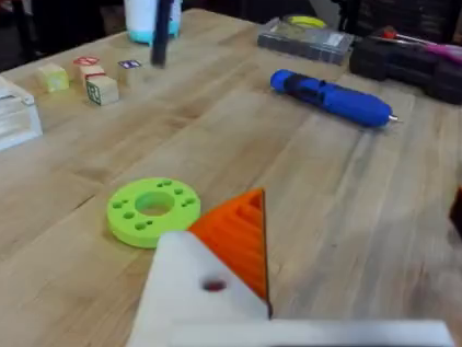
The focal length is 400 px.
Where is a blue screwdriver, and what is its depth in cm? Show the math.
Location: (331, 96)
Edge pixels: (328, 113), (337, 84)
Size in pixels = sqrt((337 - 328)**2 + (113 - 84)**2) = 30 px
Physical size ~ 4.6 cm
Distance = focal length * physical size / size in pixels = 400 * 4.6 / 30 = 61.3 cm
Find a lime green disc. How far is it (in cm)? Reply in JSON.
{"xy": [150, 209], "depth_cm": 40.6}
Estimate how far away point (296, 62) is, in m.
0.81
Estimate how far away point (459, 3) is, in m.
1.57
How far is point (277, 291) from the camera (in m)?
0.35
